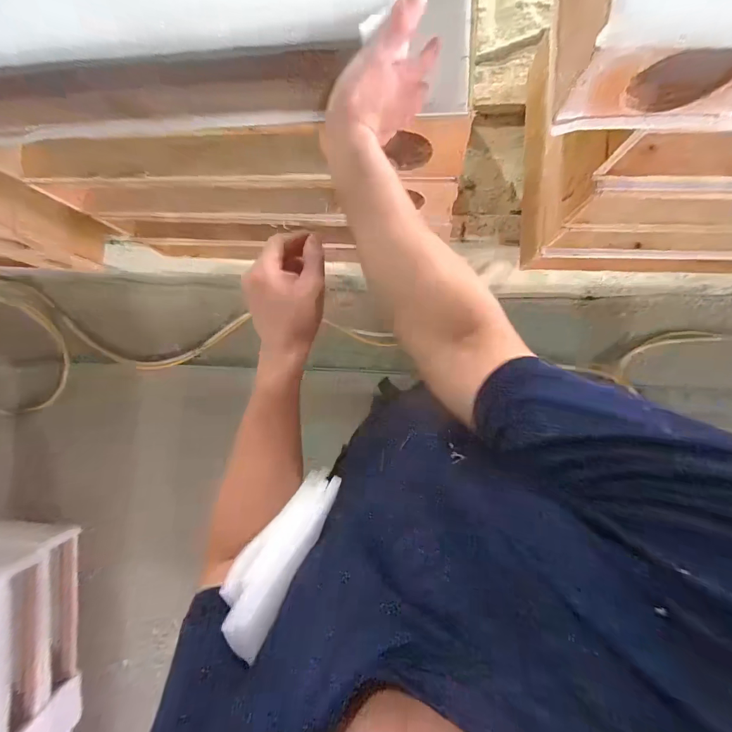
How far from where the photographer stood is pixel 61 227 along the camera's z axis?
35.89 inches

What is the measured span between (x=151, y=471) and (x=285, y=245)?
1.902 metres

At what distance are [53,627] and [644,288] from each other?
2359mm

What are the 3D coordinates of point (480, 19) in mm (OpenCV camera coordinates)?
(296, -897, 969)

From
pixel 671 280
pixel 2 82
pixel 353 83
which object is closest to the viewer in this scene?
pixel 353 83

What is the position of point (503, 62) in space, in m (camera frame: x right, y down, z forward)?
(0.347, -0.769, 0.946)

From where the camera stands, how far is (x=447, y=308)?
0.980ft

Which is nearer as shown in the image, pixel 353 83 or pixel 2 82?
pixel 353 83

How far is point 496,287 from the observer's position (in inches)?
45.33

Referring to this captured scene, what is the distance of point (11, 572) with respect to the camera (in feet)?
3.985

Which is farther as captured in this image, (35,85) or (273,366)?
(35,85)

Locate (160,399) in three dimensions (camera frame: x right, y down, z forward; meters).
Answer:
(-1.008, 0.163, 1.832)

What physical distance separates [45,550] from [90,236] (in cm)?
109.1

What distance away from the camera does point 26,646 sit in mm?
1274

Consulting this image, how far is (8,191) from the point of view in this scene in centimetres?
74.8

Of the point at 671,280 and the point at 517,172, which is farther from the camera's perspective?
the point at 671,280

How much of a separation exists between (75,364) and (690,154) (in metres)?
2.005

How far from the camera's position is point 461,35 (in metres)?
0.409

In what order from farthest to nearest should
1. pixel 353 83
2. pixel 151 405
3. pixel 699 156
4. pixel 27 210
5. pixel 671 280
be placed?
1. pixel 151 405
2. pixel 671 280
3. pixel 27 210
4. pixel 699 156
5. pixel 353 83

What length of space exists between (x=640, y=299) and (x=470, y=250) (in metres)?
0.704

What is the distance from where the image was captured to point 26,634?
1.270 metres

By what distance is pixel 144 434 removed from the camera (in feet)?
5.943

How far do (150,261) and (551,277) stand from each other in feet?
4.444
